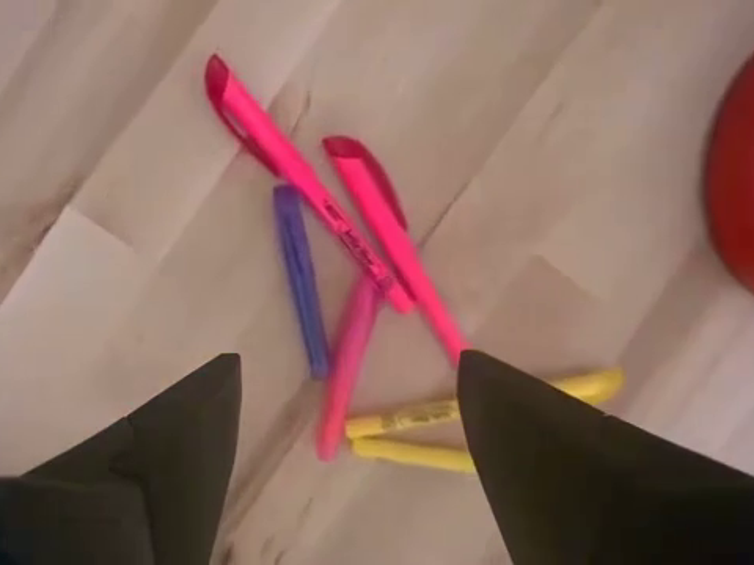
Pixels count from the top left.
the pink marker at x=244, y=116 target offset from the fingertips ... left: 0.036 m, then up: 0.047 m, then forward: 0.127 m
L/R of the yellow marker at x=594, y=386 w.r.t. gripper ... right
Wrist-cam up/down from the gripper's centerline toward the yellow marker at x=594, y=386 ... down
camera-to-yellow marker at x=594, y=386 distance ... 0.247 m
